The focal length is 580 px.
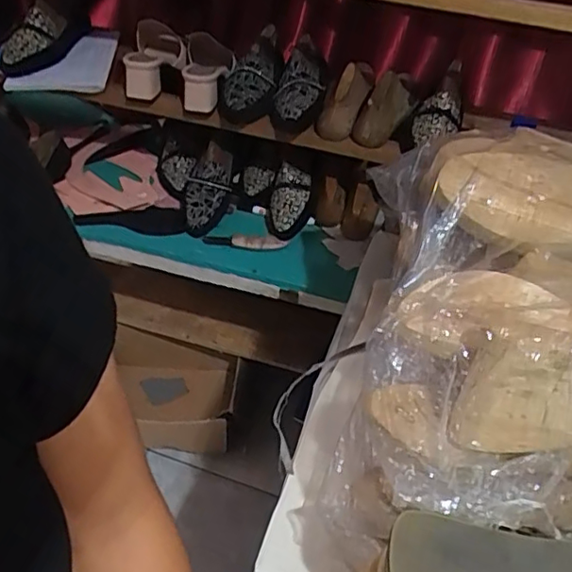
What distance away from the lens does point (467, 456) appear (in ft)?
1.355

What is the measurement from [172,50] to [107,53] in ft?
0.464

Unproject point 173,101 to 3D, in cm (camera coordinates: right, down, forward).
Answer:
(-19.4, -31.7, 99.6)

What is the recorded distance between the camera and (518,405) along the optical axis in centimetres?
39.1

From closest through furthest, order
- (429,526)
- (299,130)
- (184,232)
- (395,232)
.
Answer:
(429,526)
(395,232)
(299,130)
(184,232)

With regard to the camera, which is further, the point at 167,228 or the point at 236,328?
the point at 236,328

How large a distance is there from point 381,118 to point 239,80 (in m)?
0.241

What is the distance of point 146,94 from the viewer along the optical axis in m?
0.930

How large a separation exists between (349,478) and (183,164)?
758mm

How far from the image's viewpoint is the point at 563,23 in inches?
27.88

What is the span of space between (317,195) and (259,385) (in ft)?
1.727

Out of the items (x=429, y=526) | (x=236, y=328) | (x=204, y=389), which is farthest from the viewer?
(x=204, y=389)

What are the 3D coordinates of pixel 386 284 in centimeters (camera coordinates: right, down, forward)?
(13.0, -0.2, 75.3)

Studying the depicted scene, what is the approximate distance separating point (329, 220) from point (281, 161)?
142mm

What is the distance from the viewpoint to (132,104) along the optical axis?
98.2cm

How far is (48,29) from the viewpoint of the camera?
3.327 ft

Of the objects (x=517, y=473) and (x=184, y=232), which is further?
(x=184, y=232)

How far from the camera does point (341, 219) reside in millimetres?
1077

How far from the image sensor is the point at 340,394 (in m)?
0.633

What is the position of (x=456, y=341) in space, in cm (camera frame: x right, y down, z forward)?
(12.6, 4.1, 43.0)

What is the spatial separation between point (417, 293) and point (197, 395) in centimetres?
118.9

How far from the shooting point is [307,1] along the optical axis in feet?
3.265

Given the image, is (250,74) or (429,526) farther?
(250,74)
